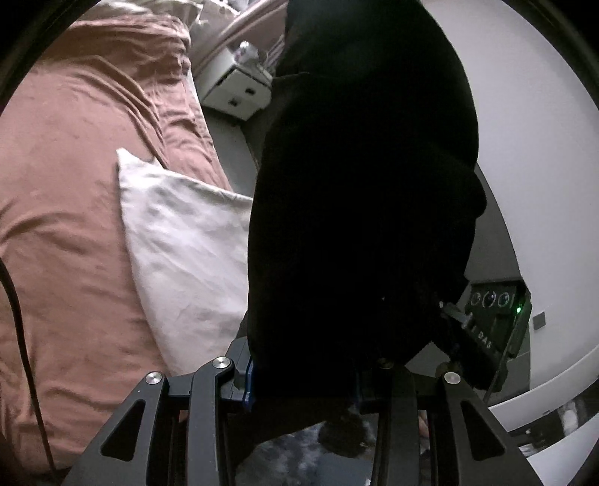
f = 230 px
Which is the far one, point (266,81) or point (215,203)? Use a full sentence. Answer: Of the pair point (266,81) and point (215,203), the one farther out is point (266,81).
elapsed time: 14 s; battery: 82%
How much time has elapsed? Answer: 14 seconds have elapsed.
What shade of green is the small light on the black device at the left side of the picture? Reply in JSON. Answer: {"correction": "The black device is on the right side, not the left", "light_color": "bright green"}
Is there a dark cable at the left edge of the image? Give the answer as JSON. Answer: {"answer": "yes"}
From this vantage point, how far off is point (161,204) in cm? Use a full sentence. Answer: Point (161,204) has a depth from the camera of 27.4 cm.
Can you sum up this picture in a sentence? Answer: A wide-angle view from a gripper shows a large dark, sleeve-like shape in front of a bed with a dusty reddish-brown cover and a white piece of fabric, with pale furniture and a wall behind.
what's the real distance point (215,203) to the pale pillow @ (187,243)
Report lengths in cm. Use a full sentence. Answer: Measured in 3D, the distance from point (215,203) to the pale pillow @ (187,243) is 9.7 cm.
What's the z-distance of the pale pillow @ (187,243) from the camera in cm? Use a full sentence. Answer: The pale pillow @ (187,243) is at a depth of 29.2 cm.
